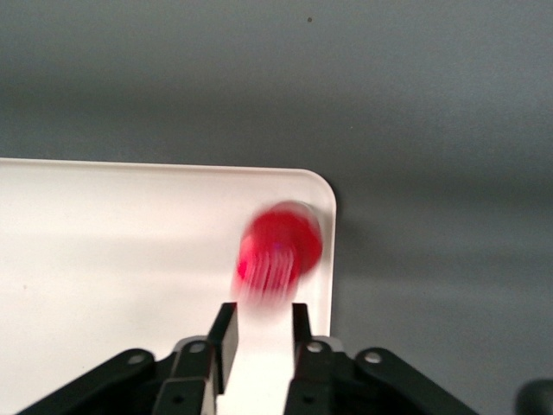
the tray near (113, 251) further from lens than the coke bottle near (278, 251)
yes
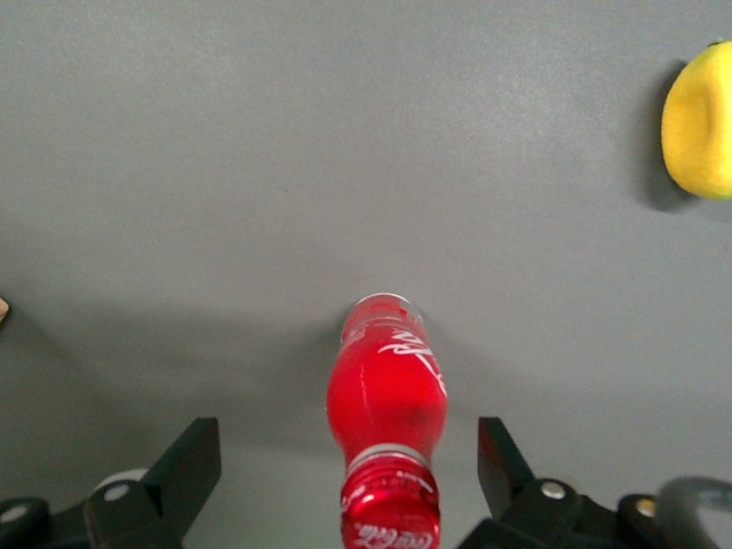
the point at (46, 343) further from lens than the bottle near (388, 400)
yes
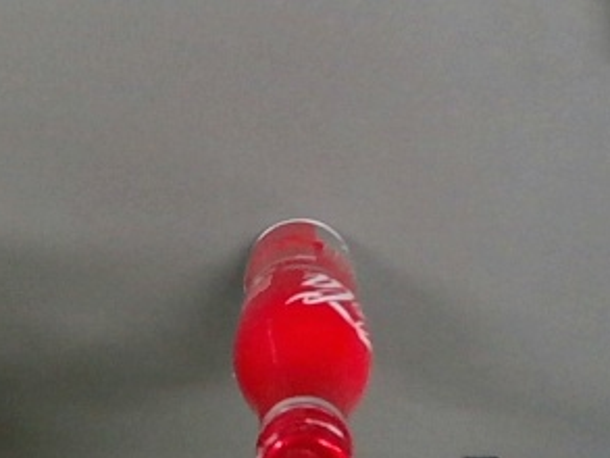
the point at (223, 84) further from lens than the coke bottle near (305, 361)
yes
